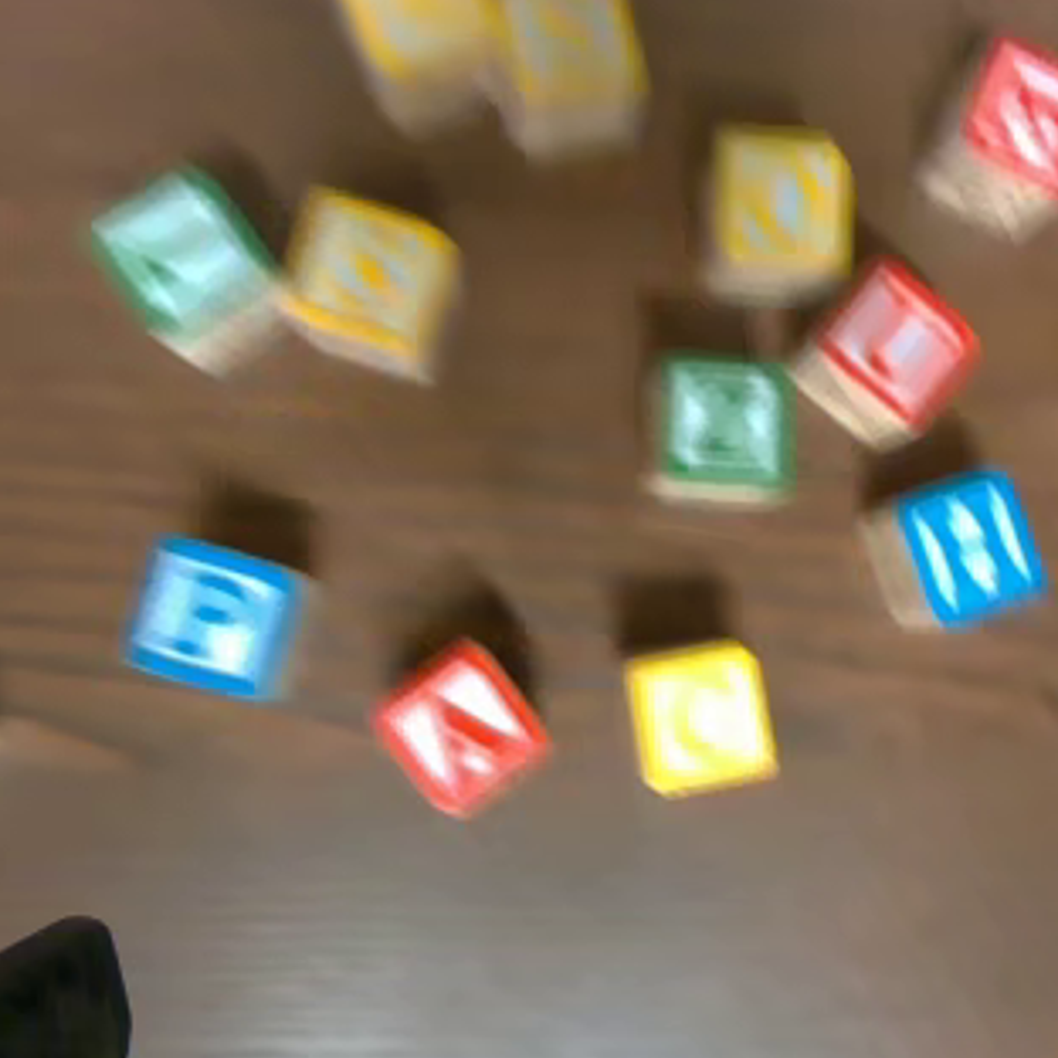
the yellow-topped block near (707, 744) width across ... 3.1 cm
camera range to the yellow-topped block near (707, 744) ... 26.0 cm
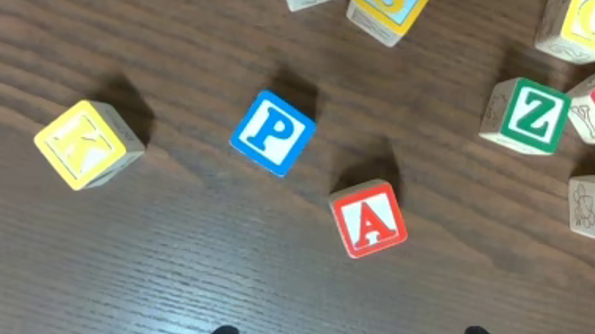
camera range to the yellow-topped block near (87, 142) ... 22.8 cm
